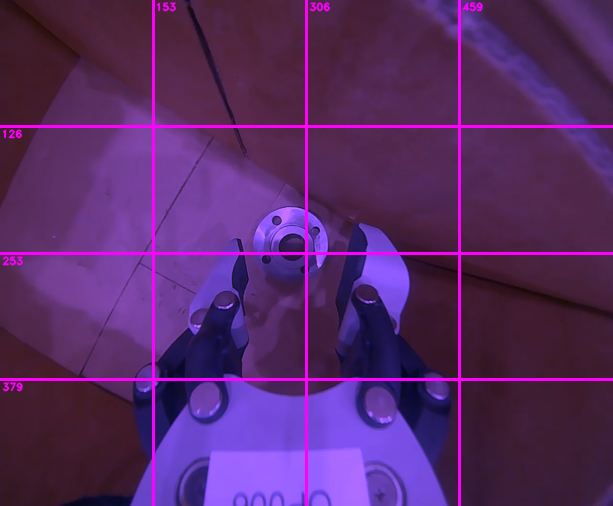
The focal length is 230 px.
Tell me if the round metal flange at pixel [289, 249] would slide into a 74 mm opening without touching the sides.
yep

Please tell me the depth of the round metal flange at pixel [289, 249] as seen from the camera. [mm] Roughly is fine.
167 mm

